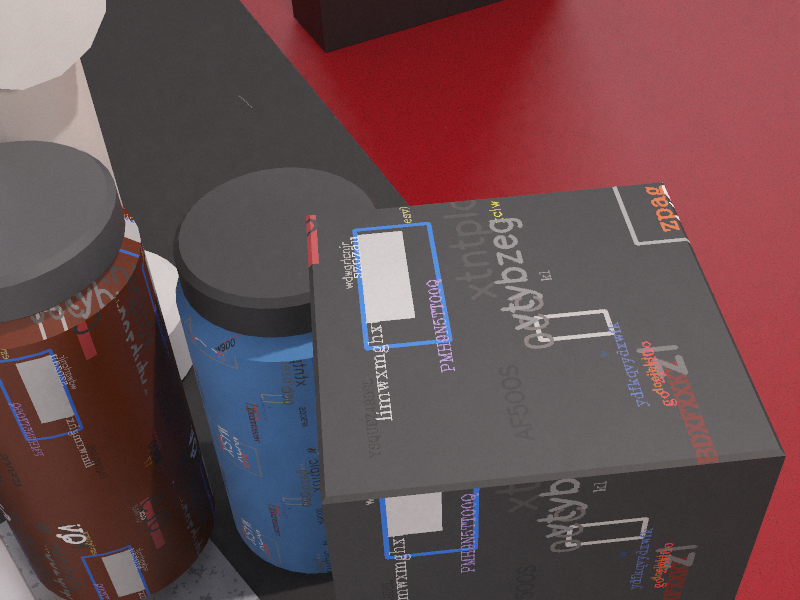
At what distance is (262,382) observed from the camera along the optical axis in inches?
11.55

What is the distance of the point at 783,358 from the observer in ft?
4.277

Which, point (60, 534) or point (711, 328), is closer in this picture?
point (711, 328)

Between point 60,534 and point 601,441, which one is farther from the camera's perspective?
point 60,534

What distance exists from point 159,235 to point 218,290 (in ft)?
0.781

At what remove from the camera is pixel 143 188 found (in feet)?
1.746

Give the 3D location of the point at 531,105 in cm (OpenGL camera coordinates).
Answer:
(21.6, 32.0, -172.0)

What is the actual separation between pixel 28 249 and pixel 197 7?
437mm

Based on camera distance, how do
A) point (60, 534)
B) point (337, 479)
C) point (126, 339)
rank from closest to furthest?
point (337, 479) < point (126, 339) < point (60, 534)

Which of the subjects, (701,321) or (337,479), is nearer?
(337,479)

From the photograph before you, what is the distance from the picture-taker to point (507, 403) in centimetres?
17.0

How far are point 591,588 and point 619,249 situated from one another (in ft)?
0.202

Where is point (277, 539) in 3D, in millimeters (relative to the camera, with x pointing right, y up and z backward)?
(-41, -81, -352)

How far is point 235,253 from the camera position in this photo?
289 millimetres

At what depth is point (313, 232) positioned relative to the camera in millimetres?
202

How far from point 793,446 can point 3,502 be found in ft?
3.479

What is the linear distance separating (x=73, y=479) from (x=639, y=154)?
1415mm

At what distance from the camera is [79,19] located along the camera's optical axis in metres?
0.320

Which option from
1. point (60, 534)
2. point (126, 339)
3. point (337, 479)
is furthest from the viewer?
point (60, 534)

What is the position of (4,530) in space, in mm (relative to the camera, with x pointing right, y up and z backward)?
(-146, -85, -386)

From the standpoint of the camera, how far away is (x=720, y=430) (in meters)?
0.164

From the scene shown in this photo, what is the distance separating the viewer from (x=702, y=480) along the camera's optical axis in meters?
0.163

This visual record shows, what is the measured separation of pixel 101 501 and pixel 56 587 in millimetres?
58
